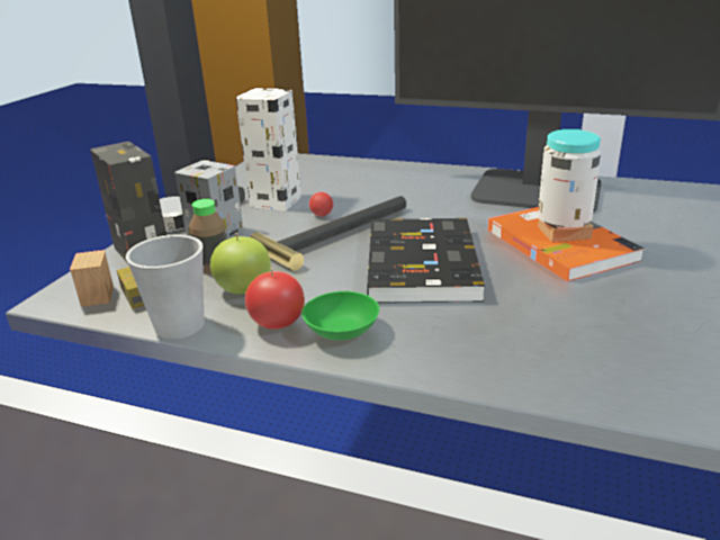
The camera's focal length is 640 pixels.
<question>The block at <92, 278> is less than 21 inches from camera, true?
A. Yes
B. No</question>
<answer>B.</answer>
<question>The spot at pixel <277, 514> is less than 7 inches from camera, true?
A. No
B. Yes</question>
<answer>A.</answer>
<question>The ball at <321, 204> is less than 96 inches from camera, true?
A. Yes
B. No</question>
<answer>A.</answer>
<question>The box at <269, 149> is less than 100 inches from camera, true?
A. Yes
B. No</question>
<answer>A.</answer>
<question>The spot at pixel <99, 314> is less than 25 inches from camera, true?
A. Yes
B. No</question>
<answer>B.</answer>
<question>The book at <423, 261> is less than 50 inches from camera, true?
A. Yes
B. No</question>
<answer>A.</answer>
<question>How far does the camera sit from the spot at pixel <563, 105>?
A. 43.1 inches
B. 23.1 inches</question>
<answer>A.</answer>
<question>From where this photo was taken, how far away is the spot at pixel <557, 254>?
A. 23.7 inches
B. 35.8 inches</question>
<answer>B.</answer>
